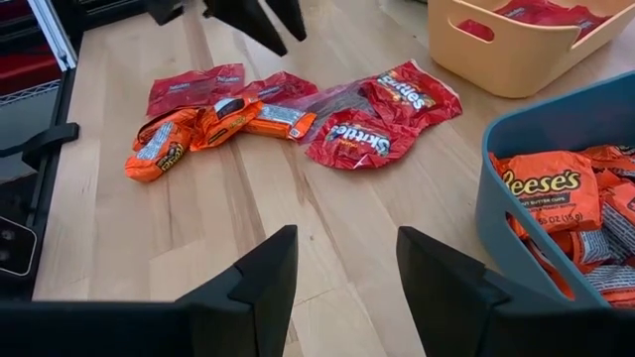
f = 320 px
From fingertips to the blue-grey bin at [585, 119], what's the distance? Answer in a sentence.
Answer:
The distance from the fingertips to the blue-grey bin at [585, 119] is 202 mm.
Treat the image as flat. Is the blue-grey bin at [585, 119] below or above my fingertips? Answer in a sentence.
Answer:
The blue-grey bin at [585, 119] appears above the fingertips in the image.
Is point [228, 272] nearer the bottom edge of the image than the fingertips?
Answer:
Yes.
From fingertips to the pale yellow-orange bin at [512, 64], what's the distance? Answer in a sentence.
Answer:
The distance from the fingertips to the pale yellow-orange bin at [512, 64] is 246 mm.
